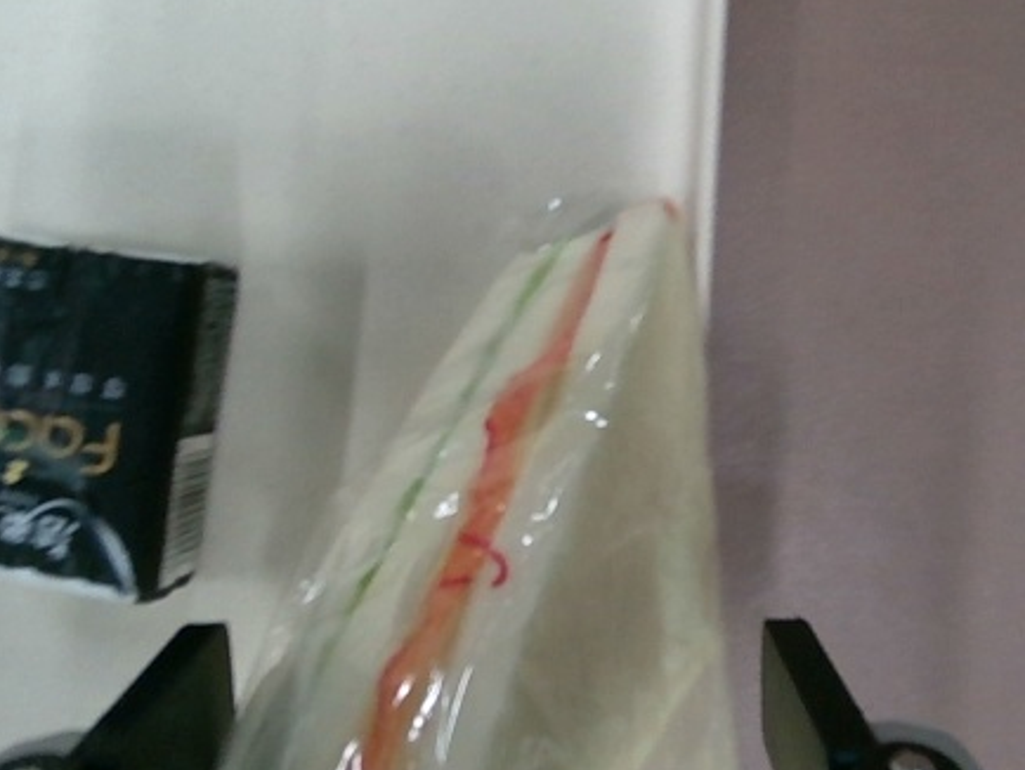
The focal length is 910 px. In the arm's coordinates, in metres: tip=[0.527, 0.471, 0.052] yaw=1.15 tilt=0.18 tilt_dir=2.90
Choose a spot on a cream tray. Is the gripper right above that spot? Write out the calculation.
Cream tray: at (270, 34)
Where the gripper would land: (505, 630)
Gap right in the image ≈ -0.061 m
Gap up in the image ≈ 0.127 m
Image right, in the arm's axes = (cos(yaw), sin(yaw)) = (cos(1.15), sin(1.15)) = (0.408, 0.913)
Image up, in the arm's axes = (-sin(yaw), cos(yaw)) = (-0.913, 0.408)
Move = gap right * image right + gap up * image up = -0.061 * (0.408, 0.913) + 0.127 * (-0.913, 0.408) = (-0.141, -0.004) m
New position = tip + move = (0.527, 0.471) + (-0.141, -0.004) = (0.386, 0.467) m
Length of the move = sqrt((-0.141)^2 + (-0.004)^2) = 0.141 m
Lined up (within 0.02 m)? 0.141 >= 0.02, so no
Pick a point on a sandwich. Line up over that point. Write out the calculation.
Sandwich: at (506, 577)
Where the gripper would land: (505, 630)
Gap right in the image ≈ 0.002 m
Gap up in the image ≈ 0.012 m
Image right, in the arm's axes = (cos(yaw), sin(yaw)) = (cos(1.15), sin(1.15)) = (0.408, 0.913)
Image up, in the arm's axes = (-sin(yaw), cos(yaw)) = (-0.913, 0.408)
Move = gap right * image right + gap up * image up = 0.002 * (0.408, 0.913) + 0.012 * (-0.913, 0.408) = (-0.010, 0.007) m
New position = tip + move = (0.527, 0.471) + (-0.010, 0.007) = (0.517, 0.478) m
Length of the move = sqrt((-0.010)^2 + 0.007^2) = 0.012 m
Lined up already (within 0.02 m)? 0.012 < 0.02, so yes
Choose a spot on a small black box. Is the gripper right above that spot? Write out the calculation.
Small black box: at (74, 423)
Where the gripper would land: (505, 630)
Gap right in the image ≈ -0.093 m
Gap up in the image ≈ 0.034 m
Image right, in the arm's axes = (cos(yaw), sin(yaw)) = (cos(1.15), sin(1.15)) = (0.408, 0.913)
Image up, in the arm's axes = (-sin(yaw), cos(yaw)) = (-0.913, 0.408)
Move = gap right * image right + gap up * image up = -0.093 * (0.408, 0.913) + 0.034 * (-0.913, 0.408) = (-0.069, -0.071) m
New position = tip + move = (0.527, 0.471) + (-0.069, -0.071) = (0.458, 0.400) m
Length of the move = sqrt((-0.069)^2 + (-0.071)^2) = 0.099 m
Lined up (within 0.02 m)? 0.099 >= 0.02, so no
